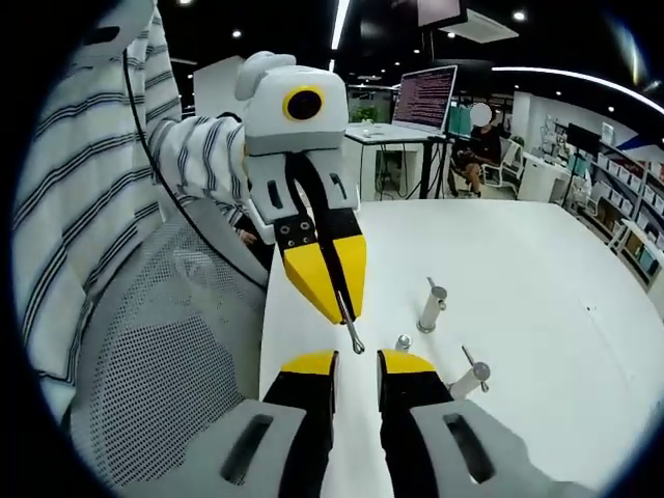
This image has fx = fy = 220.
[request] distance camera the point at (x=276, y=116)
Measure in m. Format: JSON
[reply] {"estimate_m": 0.117}
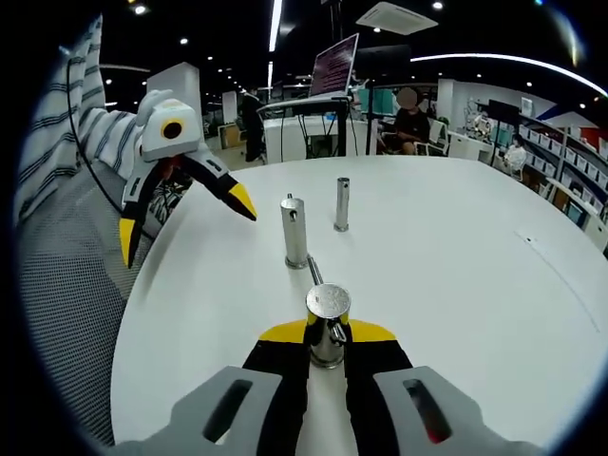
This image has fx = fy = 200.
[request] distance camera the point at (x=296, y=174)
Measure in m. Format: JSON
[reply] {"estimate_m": 0.420}
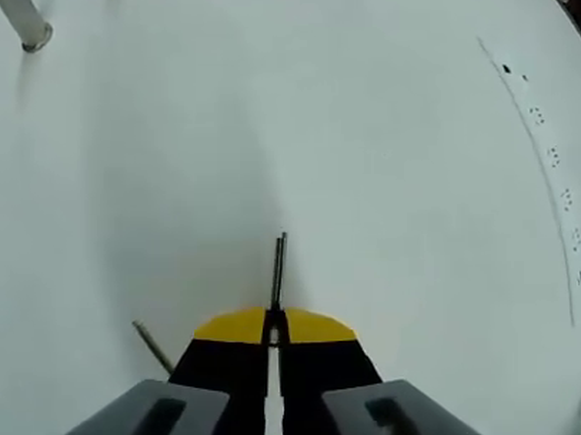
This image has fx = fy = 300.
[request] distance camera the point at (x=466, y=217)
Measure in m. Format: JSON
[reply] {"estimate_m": 0.170}
